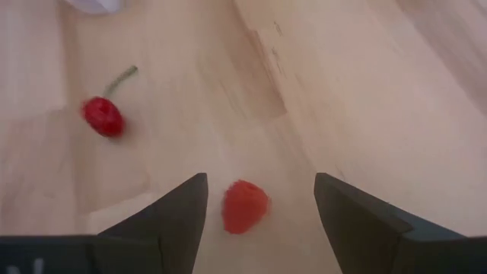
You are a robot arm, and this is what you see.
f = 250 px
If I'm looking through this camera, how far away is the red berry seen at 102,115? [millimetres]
143 mm
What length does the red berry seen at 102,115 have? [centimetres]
2.7 cm
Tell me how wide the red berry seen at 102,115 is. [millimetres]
18 mm
